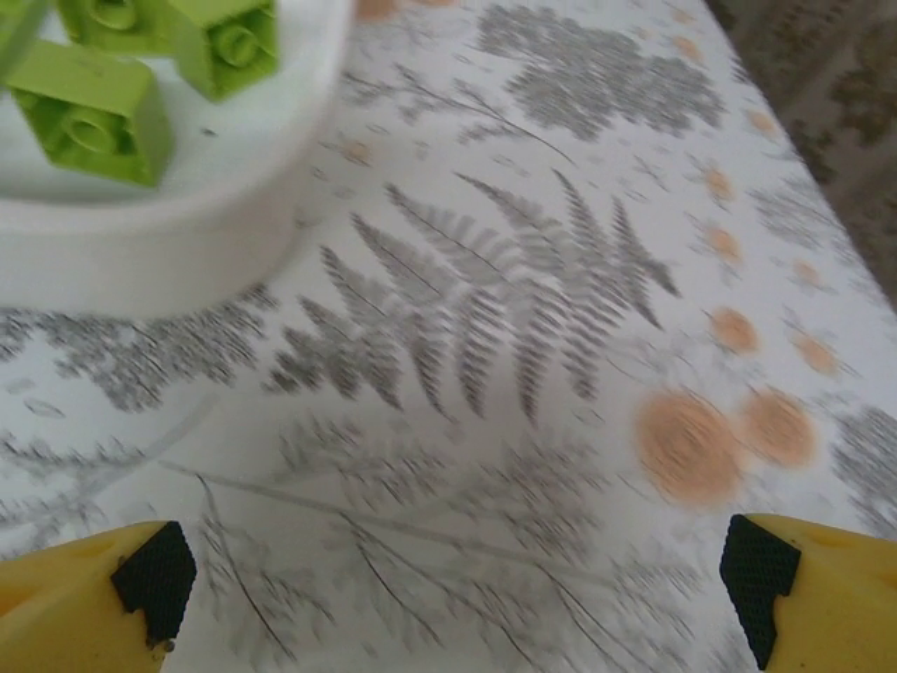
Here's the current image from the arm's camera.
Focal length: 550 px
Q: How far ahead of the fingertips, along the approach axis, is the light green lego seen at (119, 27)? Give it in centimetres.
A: 14.4 centimetres or so.
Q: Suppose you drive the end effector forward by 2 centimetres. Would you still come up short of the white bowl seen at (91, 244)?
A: Yes
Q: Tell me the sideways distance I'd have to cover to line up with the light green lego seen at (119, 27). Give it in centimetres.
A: That's 11.4 centimetres to the left.
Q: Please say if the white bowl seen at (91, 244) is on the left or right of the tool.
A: Hmm, left.
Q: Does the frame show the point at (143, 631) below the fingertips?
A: Yes.
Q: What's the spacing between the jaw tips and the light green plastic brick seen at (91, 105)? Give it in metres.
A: My estimate: 0.150 metres.
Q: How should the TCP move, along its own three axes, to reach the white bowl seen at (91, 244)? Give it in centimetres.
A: Move the gripper 7.5 centimetres to the left, 4.2 centimetres up and 4.0 centimetres forward.
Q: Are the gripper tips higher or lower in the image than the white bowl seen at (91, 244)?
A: In the image, the gripper tips appear lower than the white bowl seen at (91, 244).
